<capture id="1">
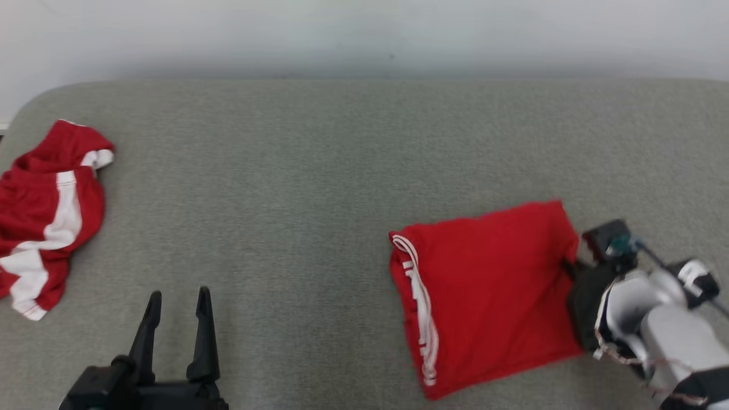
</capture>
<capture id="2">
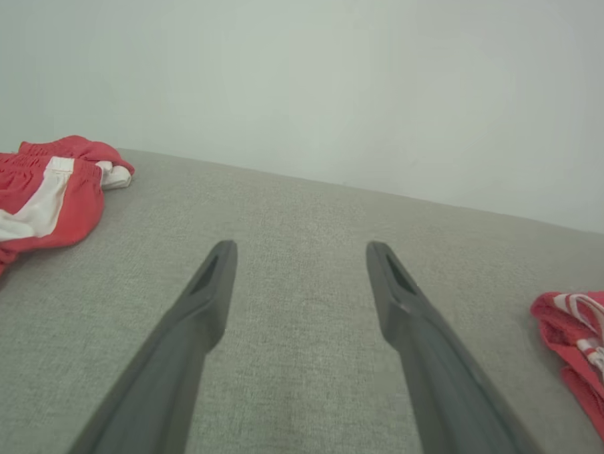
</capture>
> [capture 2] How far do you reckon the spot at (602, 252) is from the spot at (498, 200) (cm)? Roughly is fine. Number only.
28
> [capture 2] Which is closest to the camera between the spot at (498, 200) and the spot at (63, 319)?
spot at (63, 319)
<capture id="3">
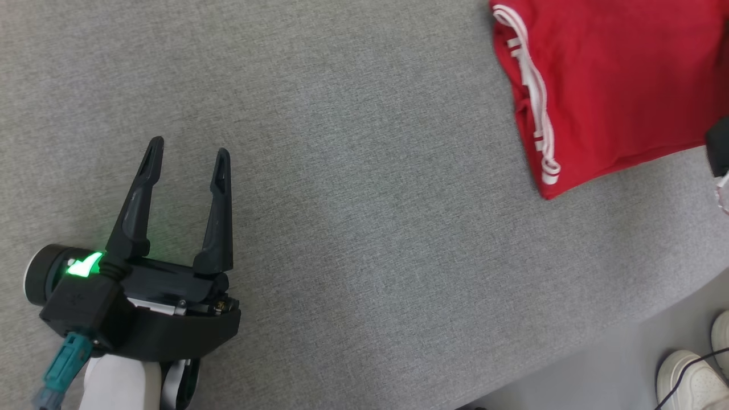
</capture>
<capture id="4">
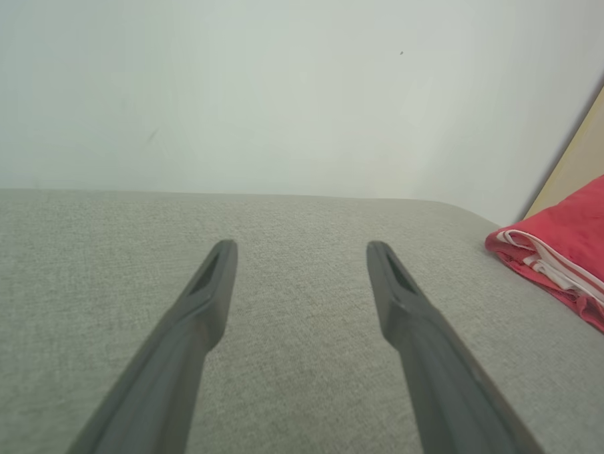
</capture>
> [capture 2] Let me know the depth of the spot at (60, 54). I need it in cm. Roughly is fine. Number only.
52
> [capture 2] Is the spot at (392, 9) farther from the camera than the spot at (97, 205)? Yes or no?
yes
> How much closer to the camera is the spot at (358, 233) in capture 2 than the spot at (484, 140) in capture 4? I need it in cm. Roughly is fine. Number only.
49
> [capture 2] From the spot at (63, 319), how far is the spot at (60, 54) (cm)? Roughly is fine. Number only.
55
